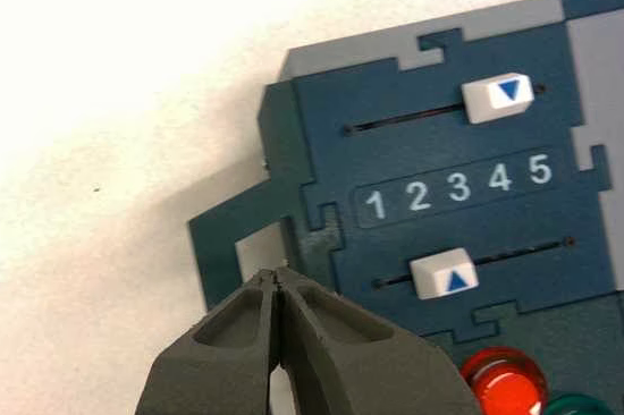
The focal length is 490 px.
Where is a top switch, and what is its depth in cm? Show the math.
Pixel: (499, 95)
Opposite edges: (494, 77), (503, 117)
Size in pixels = √((503 − 494)² + (117 − 77)²) = 41 px
Real size ≈ 1.4 cm
Depth = focal length × real size ÷ size in pixels = 490 × 1.4 ÷ 41 = 16.7 cm
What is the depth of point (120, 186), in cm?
24.6
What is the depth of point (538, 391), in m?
0.17
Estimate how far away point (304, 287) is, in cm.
12.1
